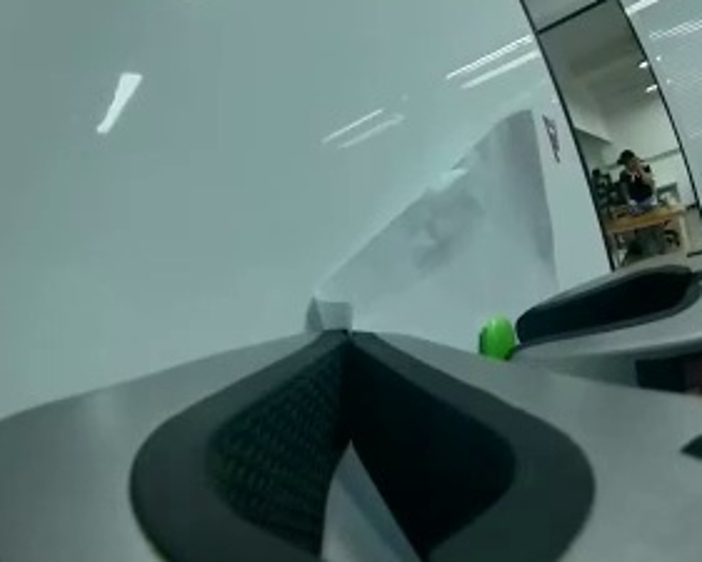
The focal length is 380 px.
3D dist the spot at pixel x=473, y=445 to the spot at pixel x=311, y=390 (cm) = 4.5
straight-line distance the spot at pixel x=495, y=106 to the spot at pixel x=555, y=21 (cm) = 249.3
line length the spot at pixel x=146, y=273 to the spot at pixel x=418, y=298 (cm) = 10.7
